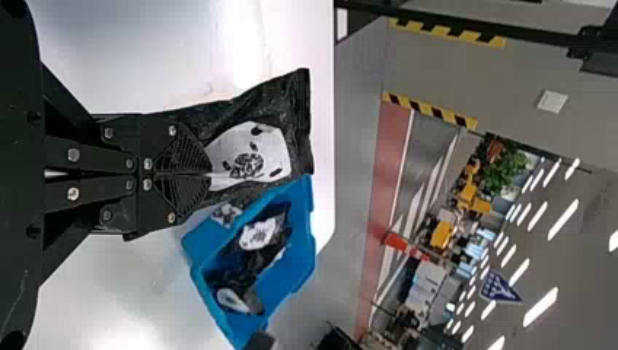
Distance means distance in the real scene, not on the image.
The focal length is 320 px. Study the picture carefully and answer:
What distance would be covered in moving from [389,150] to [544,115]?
1660 millimetres

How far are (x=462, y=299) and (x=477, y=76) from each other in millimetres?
7697

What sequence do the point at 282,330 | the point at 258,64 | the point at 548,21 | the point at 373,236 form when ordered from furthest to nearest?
1. the point at 373,236
2. the point at 282,330
3. the point at 548,21
4. the point at 258,64

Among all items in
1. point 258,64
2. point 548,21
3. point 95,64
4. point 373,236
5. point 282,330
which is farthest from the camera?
point 373,236

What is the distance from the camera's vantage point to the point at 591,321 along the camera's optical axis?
3.848 meters

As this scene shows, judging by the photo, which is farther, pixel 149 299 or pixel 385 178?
pixel 385 178

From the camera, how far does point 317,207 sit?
75.7 centimetres

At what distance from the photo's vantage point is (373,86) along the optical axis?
2578 mm

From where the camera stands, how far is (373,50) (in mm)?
2322

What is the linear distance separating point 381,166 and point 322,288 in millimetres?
1551

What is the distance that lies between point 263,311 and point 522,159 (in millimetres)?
11066

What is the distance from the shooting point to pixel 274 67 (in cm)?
45.8

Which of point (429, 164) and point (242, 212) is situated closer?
point (242, 212)

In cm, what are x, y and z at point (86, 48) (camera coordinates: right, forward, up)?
(-19.0, 26.7, 10.7)

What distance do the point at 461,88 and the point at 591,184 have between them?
496.8cm

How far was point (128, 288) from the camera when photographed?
1.315 feet

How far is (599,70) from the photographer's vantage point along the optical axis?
1250mm

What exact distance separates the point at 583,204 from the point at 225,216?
6806 mm

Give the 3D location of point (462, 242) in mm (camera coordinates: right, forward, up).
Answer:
(4391, 8990, -1978)

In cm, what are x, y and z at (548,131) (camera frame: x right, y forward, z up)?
(158.7, 207.1, 27.8)

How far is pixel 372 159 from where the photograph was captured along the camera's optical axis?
324.4 centimetres

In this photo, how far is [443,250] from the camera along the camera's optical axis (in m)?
7.965

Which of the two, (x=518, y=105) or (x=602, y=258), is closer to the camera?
(x=518, y=105)
